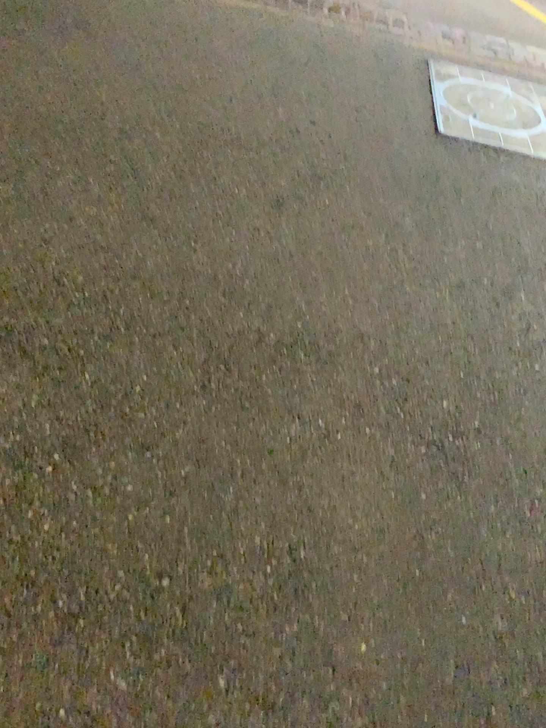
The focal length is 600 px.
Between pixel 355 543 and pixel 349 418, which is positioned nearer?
pixel 355 543

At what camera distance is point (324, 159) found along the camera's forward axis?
298 centimetres

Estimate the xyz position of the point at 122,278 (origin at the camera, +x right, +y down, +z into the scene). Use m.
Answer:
(-0.52, -0.27, 2.11)

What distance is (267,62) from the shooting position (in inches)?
147

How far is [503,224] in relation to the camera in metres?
2.85

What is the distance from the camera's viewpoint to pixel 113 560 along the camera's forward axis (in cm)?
143

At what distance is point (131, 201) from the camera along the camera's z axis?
7.99ft

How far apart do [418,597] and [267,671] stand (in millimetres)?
426

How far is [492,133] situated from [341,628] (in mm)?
3060

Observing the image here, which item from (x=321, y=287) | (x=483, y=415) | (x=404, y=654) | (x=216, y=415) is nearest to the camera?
(x=404, y=654)

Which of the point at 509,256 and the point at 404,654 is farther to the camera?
the point at 509,256

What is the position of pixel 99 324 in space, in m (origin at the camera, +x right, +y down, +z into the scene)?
(-0.56, -0.10, 1.94)

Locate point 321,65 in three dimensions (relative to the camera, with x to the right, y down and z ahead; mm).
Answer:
(316, -1862, 3852)

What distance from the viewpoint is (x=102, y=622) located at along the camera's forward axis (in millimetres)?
1325

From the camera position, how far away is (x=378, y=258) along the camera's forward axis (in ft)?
8.13

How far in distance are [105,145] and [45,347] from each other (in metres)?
1.26

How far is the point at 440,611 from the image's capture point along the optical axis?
4.86 ft

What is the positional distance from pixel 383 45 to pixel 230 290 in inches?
121

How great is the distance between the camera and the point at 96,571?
140 cm

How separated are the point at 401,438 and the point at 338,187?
4.65 feet

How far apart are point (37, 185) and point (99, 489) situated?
4.66ft

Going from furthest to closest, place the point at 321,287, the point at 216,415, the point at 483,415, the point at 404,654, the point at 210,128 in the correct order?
the point at 210,128
the point at 321,287
the point at 483,415
the point at 216,415
the point at 404,654

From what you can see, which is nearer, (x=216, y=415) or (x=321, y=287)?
(x=216, y=415)
